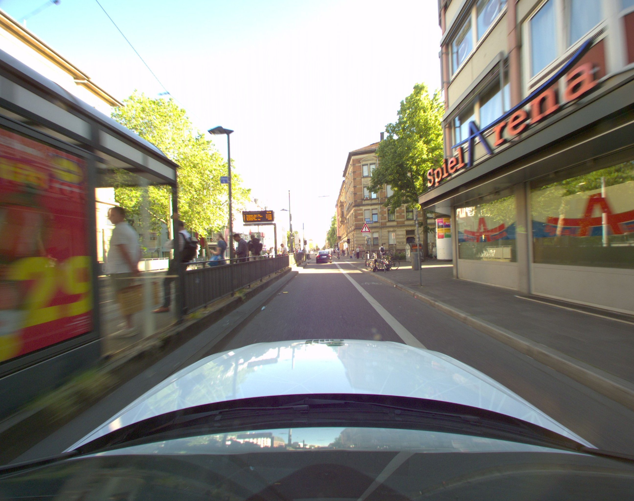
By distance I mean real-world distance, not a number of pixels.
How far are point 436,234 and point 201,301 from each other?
68.8ft

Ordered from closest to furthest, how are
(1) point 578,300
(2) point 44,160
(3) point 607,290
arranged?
(2) point 44,160
(3) point 607,290
(1) point 578,300

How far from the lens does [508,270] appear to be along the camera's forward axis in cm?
700

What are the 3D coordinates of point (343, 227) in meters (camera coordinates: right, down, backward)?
(5.52, -5.51, -60.47)

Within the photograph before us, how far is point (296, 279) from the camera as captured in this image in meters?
13.0

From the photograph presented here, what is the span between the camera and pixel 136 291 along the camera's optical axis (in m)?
3.22

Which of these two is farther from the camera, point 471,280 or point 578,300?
point 471,280

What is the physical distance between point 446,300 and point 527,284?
2.22 metres

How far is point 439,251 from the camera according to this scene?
20994 mm

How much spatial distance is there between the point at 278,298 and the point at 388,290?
4.03 m

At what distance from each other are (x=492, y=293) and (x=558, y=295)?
1329mm

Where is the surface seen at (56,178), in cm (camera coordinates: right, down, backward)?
(-232, -61, -208)

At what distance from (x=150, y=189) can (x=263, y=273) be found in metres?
6.15

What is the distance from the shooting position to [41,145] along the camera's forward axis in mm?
1967

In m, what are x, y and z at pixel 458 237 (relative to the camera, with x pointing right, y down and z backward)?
(5.52, -0.46, -9.57)

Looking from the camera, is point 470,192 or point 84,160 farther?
point 470,192

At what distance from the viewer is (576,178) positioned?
19.9ft

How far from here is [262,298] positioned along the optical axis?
711cm

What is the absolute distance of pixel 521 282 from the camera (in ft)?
21.2

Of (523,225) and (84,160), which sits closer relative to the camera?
(84,160)

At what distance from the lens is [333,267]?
2031 cm

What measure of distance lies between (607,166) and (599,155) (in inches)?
40.8

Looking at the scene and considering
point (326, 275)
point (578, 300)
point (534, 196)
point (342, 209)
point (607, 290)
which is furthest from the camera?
point (342, 209)
